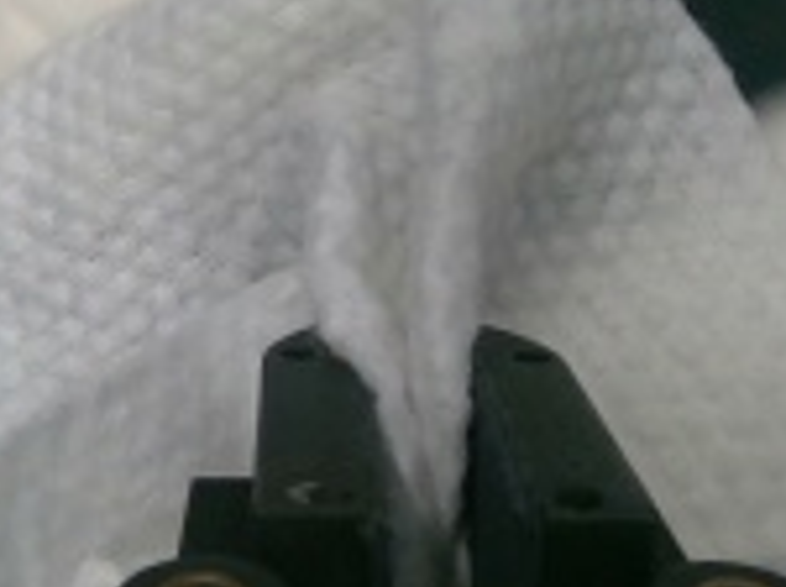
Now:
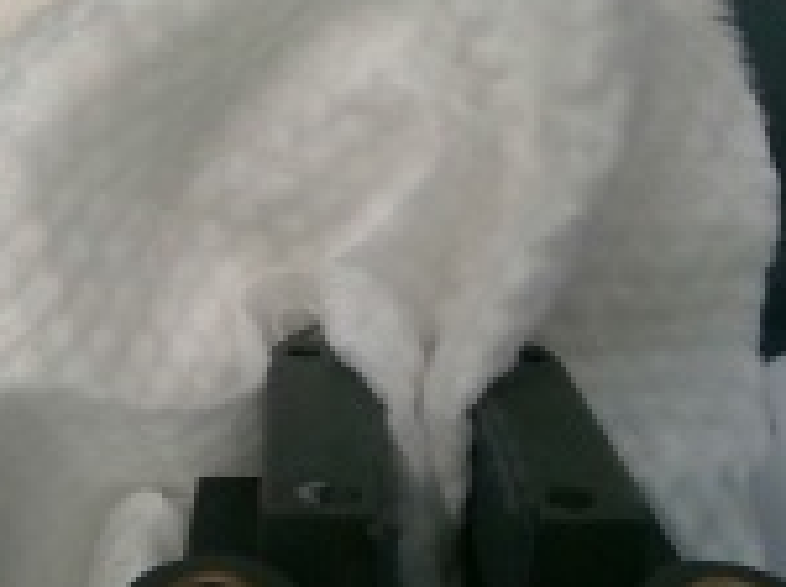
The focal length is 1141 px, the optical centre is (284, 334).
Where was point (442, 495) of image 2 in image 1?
moved
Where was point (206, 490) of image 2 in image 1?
on the gripper
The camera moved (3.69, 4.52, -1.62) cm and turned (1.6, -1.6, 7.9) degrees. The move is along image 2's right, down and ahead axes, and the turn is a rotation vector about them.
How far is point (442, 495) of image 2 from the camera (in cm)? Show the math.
Match in image 1: it moved, so can't triangulate
Depth by eye ≈ 9.6 cm
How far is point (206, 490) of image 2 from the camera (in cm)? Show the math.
Match in image 1: it moves with the camera, so can't triangulate
Depth by eye ≈ 9.3 cm
